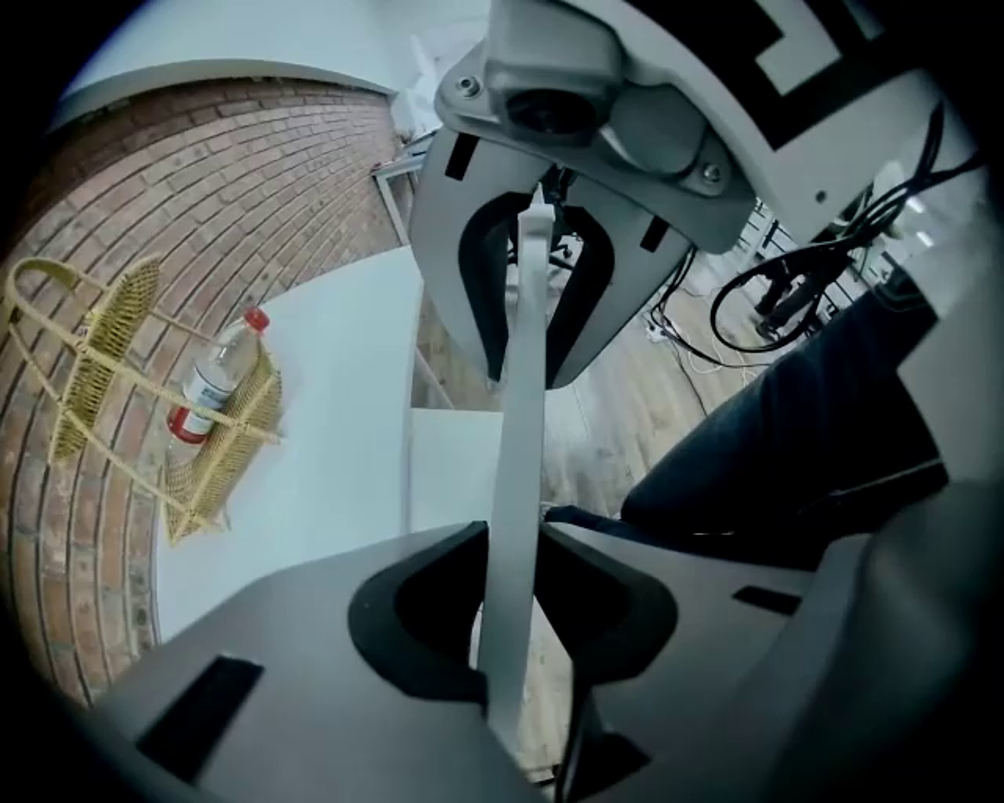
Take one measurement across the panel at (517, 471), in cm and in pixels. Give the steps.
True size ~ 1.7 cm
Edge pixels: (497, 470), (540, 473)
Size in pixels = sqrt((540 - 497)**2 + (473 - 470)**2) = 43 px
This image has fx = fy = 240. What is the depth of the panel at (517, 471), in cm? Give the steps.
Distance = focal length * true size / size in pixels = 240 * 1.7 / 43 = 9.5 cm
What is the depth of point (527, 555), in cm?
7.9
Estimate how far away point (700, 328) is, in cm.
116.8
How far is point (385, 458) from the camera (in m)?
0.189
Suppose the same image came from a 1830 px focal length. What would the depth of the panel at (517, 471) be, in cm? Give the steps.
Distance = focal length * true size / size in pixels = 1830 * 1.7 / 43 = 72.3 cm
